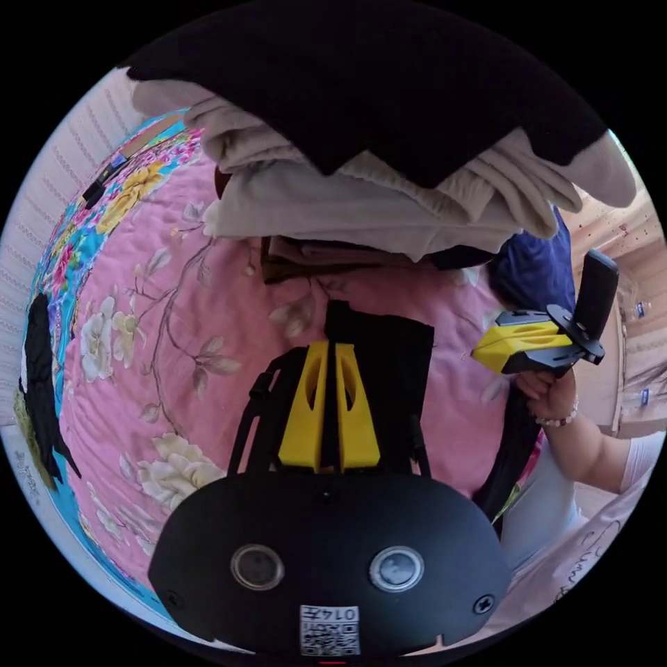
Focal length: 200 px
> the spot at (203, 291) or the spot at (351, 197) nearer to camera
The spot at (351, 197).
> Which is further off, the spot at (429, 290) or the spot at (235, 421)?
The spot at (429, 290).
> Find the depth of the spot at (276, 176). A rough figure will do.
Roughly 100 mm.
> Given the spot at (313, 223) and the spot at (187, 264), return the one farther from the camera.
The spot at (187, 264).
